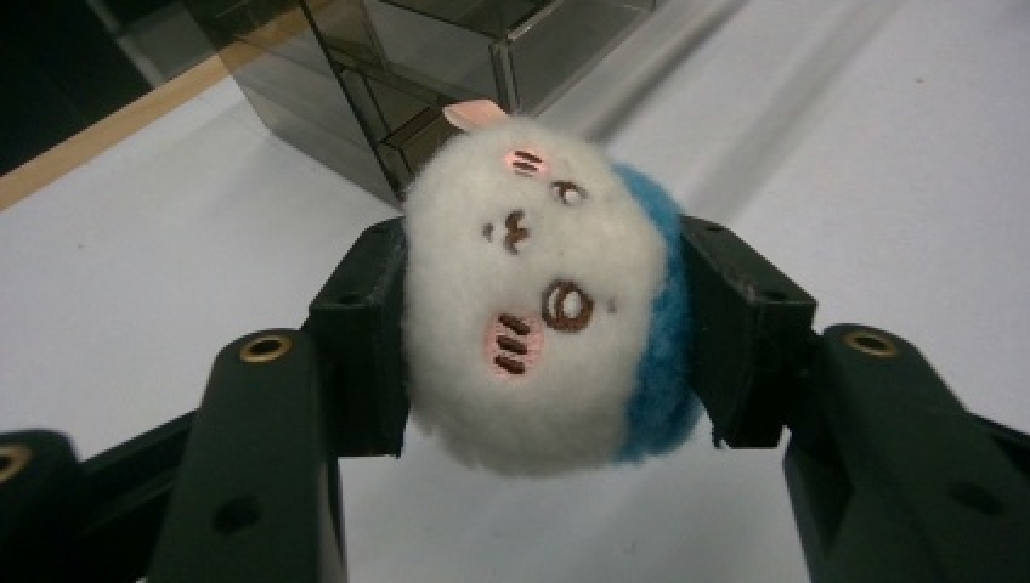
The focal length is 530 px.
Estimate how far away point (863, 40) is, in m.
0.256
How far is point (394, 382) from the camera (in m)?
0.087
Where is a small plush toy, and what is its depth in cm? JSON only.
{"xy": [547, 307], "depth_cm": 9.0}
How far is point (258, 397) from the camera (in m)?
0.066
